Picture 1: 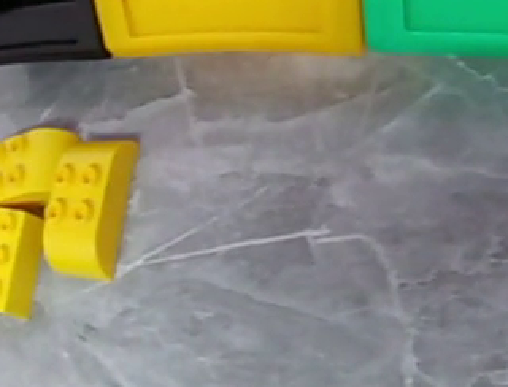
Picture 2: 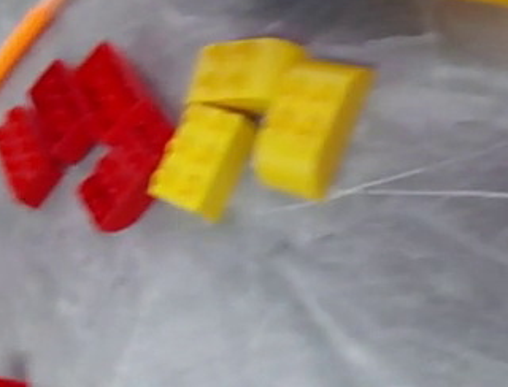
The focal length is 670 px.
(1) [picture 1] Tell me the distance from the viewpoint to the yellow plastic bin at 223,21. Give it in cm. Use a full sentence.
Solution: The estimated depth of the yellow plastic bin at 223,21 from the camera is 26.2 centimeters.
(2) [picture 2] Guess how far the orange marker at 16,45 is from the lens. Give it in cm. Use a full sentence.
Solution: Relative to the camera, the orange marker at 16,45 sits at a depth of 45.4 centimeters.
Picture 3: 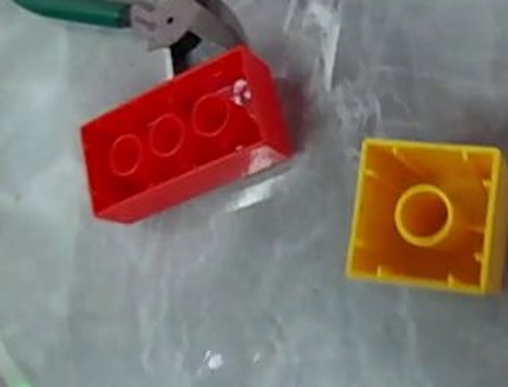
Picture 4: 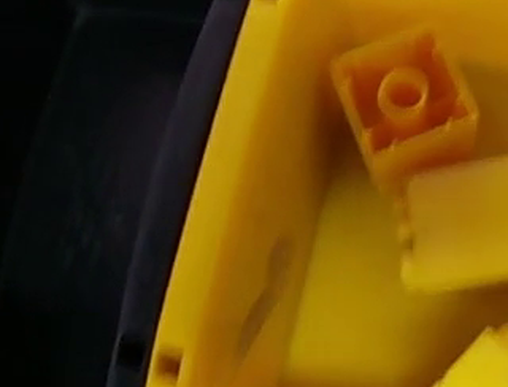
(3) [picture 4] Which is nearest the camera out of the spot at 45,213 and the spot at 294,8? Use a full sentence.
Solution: Between the spot at 45,213 and the spot at 294,8, the lens is nearest to the spot at 294,8.
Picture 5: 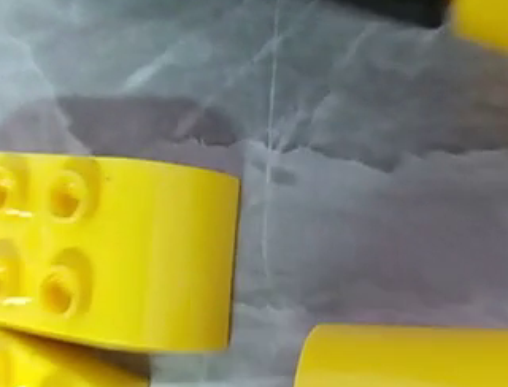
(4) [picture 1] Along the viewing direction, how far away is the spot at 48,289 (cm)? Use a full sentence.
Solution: The spot at 48,289 has a depth from the camera of 30.5 centimeters.
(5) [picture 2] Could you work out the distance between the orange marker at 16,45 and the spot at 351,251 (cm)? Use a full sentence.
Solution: The distance separating the orange marker at 16,45 and the spot at 351,251 is roughly 31.0 centimeters.
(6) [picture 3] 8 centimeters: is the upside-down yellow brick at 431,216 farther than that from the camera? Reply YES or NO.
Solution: YES
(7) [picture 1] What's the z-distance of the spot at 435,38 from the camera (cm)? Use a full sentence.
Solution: The image puts the spot at 435,38 at a depth of 22.4 centimeters.
